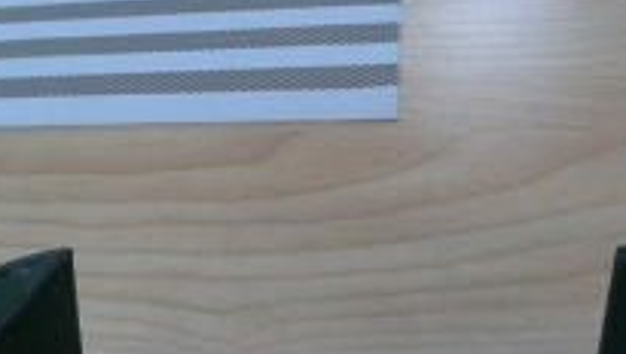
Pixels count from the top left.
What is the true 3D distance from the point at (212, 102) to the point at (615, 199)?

5.1 inches

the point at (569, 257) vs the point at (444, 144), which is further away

the point at (444, 144)

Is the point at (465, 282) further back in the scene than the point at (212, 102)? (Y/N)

N

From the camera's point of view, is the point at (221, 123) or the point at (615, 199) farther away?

the point at (221, 123)

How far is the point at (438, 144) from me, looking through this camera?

8.1 inches

